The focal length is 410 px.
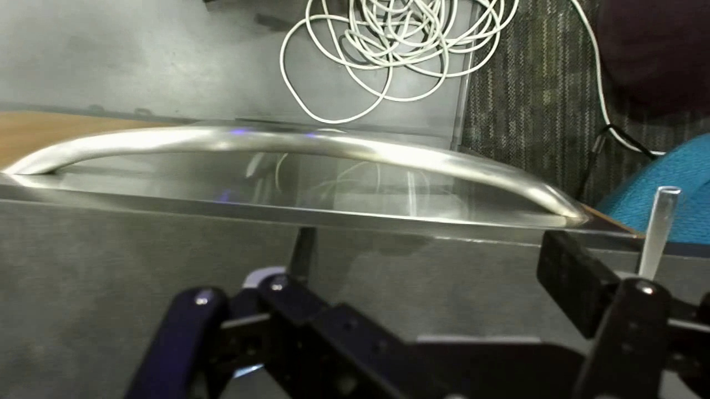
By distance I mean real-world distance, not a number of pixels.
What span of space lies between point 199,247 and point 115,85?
99.4 cm

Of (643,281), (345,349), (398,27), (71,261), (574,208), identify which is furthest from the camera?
(398,27)

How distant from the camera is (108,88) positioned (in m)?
1.084

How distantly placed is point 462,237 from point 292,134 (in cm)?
17.3

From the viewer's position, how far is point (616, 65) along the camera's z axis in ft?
3.576

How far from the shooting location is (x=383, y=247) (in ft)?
1.020

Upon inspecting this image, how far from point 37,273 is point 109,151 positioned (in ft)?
0.353

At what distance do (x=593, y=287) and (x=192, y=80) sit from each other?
1.152 meters

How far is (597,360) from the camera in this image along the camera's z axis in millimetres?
79

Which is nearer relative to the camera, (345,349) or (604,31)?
(345,349)

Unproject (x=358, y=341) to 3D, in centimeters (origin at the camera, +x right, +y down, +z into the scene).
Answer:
(0.0, 3.0, 8.5)

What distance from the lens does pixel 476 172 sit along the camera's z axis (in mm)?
385

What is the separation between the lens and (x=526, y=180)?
387 millimetres

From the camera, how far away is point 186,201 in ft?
1.047

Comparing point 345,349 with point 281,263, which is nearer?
point 345,349

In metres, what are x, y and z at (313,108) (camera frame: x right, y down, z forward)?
(-0.118, -0.254, 1.126)

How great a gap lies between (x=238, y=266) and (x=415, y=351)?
9.96 inches

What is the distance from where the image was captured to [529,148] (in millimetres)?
1181

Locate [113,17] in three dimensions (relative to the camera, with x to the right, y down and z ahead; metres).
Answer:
(-0.620, -0.469, 1.043)

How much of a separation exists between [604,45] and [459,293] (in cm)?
108.8

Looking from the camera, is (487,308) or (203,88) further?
(203,88)

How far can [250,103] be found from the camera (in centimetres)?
111.6

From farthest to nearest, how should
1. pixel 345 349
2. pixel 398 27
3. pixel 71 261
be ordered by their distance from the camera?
pixel 398 27, pixel 71 261, pixel 345 349
